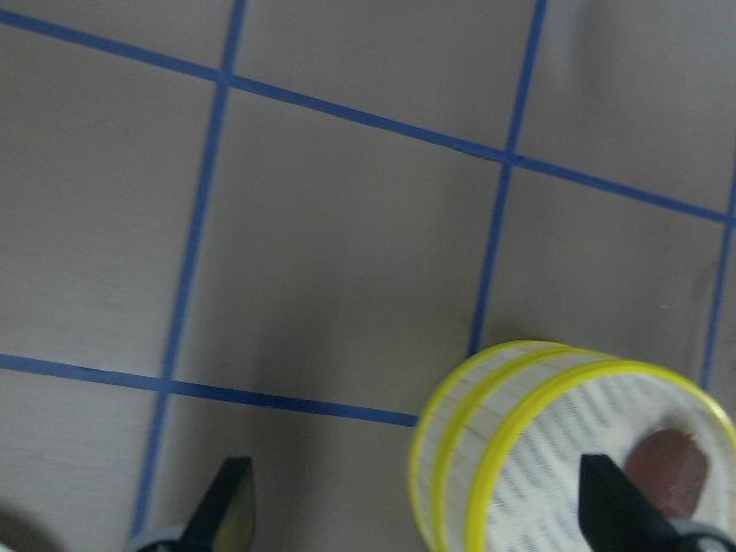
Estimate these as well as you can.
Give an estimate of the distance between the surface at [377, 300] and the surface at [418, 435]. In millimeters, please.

113 mm

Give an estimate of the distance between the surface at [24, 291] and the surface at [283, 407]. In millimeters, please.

208 mm

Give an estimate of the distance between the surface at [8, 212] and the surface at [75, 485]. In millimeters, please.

206 mm

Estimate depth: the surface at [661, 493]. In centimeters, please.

38.6 cm

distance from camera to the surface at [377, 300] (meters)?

0.441 m

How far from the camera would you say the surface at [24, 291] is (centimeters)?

38.3 cm

